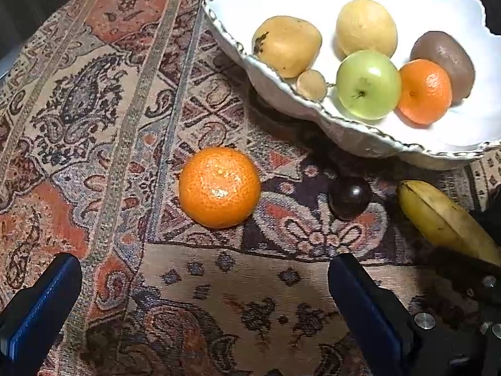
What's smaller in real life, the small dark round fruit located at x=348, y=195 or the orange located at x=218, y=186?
The small dark round fruit
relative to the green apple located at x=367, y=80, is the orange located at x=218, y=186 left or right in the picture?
Left
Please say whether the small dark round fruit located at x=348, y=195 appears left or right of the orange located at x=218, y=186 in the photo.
Right
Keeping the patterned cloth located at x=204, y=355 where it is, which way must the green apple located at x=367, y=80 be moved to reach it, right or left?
Left
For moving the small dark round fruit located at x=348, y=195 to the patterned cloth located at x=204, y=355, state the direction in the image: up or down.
Down
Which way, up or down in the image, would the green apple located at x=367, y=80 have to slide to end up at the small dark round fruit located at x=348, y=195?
Down
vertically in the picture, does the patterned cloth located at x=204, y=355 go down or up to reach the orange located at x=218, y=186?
Up
